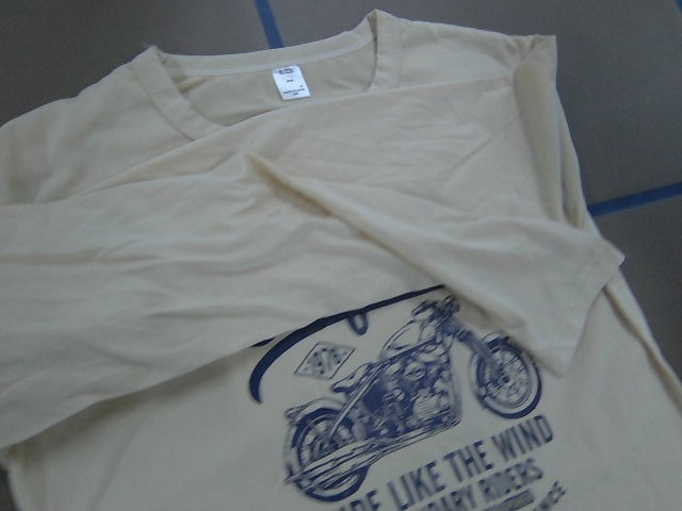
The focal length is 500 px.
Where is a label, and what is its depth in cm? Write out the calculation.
Position in the image: (290, 80)
Edge pixels: (278, 88), (303, 78)
Span in the image = sqrt((303 - 278)**2 + (88 - 78)**2) = 27 px
Physical span ~ 2.0 cm
Distance from the camera = focal length * physical span / span in the image = 500 * 2.0 / 27 = 37.0 cm
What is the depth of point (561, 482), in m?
0.32
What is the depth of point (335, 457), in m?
0.30
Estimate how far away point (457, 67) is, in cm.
40.0
